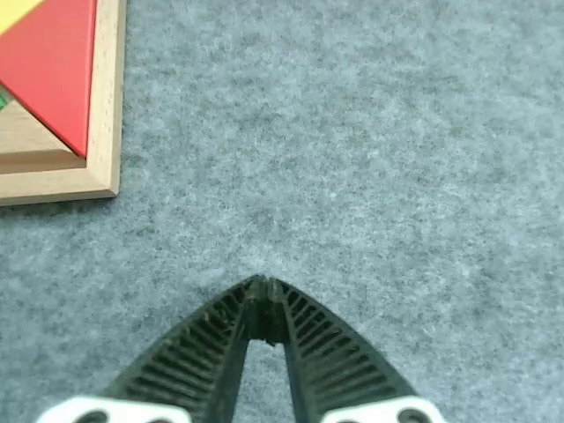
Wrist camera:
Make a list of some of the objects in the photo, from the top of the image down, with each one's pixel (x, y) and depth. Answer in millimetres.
- red triangle block: [46, 58]; 164 mm
- wooden tangram tray: [62, 61]; 164 mm

